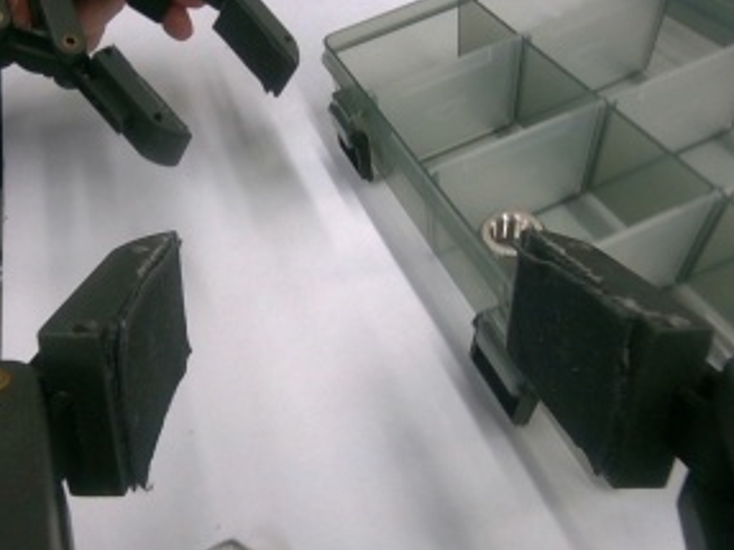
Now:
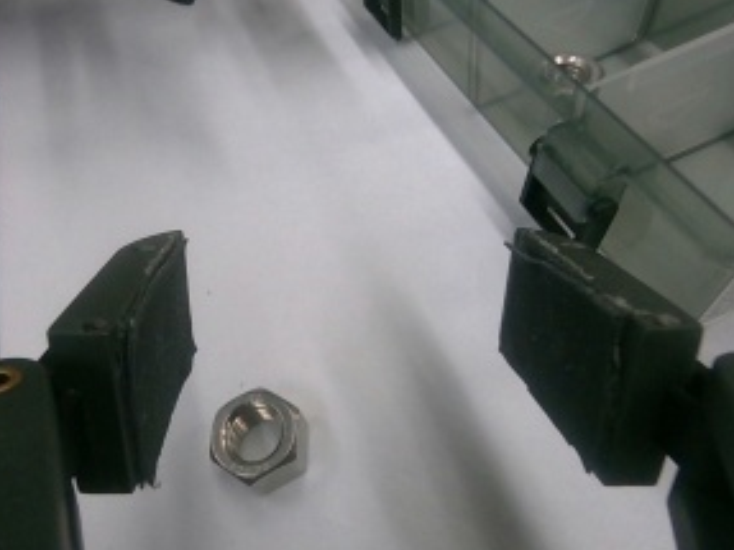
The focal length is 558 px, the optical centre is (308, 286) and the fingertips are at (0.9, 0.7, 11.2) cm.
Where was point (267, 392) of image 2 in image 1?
[237, 544]
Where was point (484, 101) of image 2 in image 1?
[442, 248]
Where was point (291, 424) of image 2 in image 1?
out of view
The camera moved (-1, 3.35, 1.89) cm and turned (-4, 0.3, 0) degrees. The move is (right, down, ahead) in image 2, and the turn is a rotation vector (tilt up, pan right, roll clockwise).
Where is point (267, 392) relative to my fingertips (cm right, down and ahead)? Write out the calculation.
Same point in image 1: (237, 544)
Lens distortion: small
With the camera's turn undone = (237, 544) rotated by (4, -0.3, 0) degrees = (236, 498)
Disparity in y = 498 − 392 = 106 px
Pixels from centre = 498 − 286 = 212 px
Depth = (focal length × move down − pixels from centre × move ahead) ÷ disparity = (558 × 3.35 − 212 × 1.89) ÷ 106 = (1869.3 − 400.68) ÷ 106 = 1468.62 ÷ 106 = 13.9 cm
Right of the camera = (x − centre x) × depth ÷ focal length = (267 − 308) × 13.9 ÷ 558 = -1.0 cm
Down from the camera = (y − centre y) × depth ÷ focal length = (392 − 286) × 13.9 ÷ 558 = 2.6 cm
Offset = (right, down, depth) − fingertips = (-1.0, 2.6, 13.9) − (0.9, 0.7, 11.2) = (-1.9, 1.9, 2.7) cm
Between the fingers? no
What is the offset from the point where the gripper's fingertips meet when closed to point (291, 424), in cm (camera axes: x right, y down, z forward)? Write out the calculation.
Same point in image 1: out of view, so can't triangulate
Depth by eye ≈ 12.7 cm
Right of the camera = (x − centre x) × depth ÷ focal length = (291 − 308) × 12.7 ÷ 558 = -0.4 cm
Down from the camera = (y − centre y) × depth ÷ focal length = (424 − 286) × 12.7 ÷ 558 = 3.1 cm
Offset = (right, down, depth) − fingertips = (-0.4, 3.1, 12.7) − (0.9, 0.7, 11.2) = (-1.3, 2.4, 1.5) cm
Between the fingers? no
